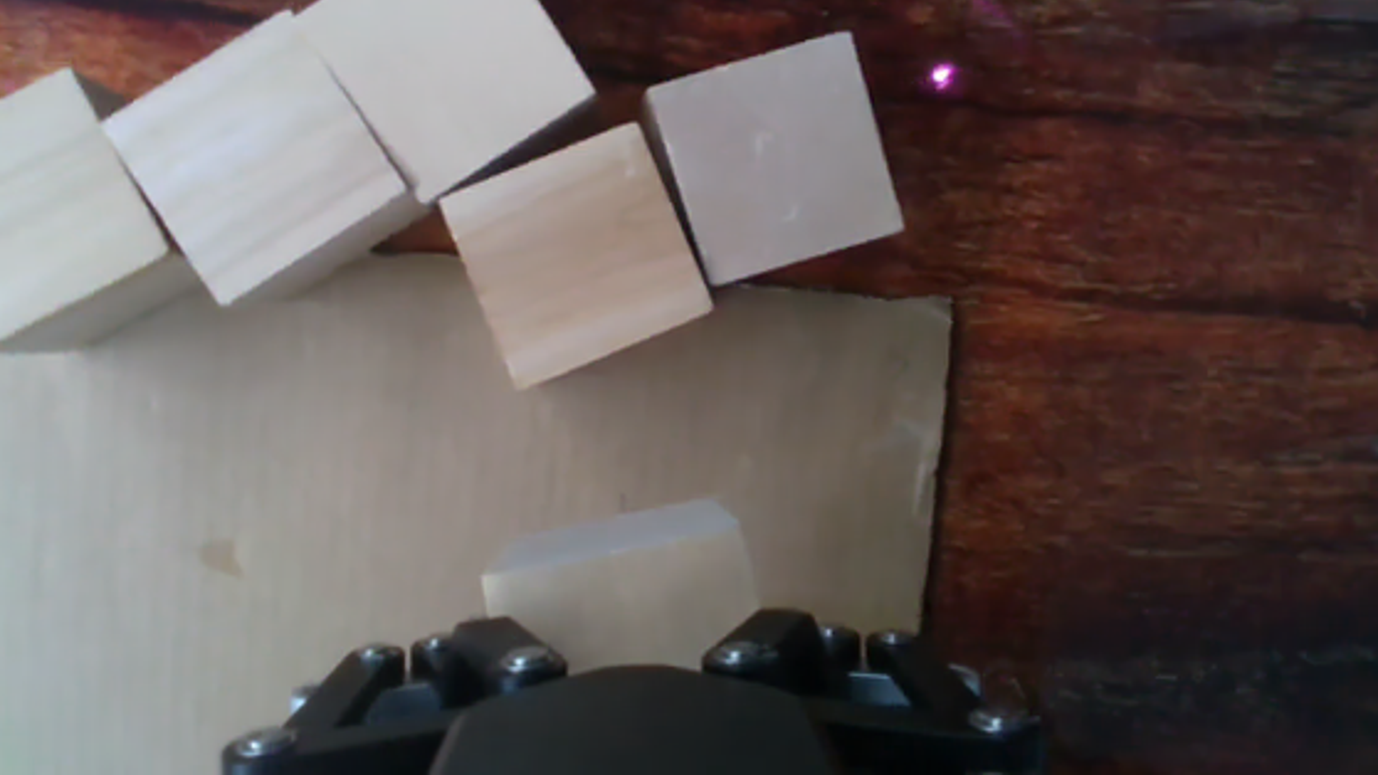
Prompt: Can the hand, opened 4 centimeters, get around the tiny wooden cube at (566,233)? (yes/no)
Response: no

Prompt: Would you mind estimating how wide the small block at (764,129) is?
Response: roughly 5.9 centimeters

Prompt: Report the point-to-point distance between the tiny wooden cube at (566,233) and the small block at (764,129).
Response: roughly 6.3 centimeters

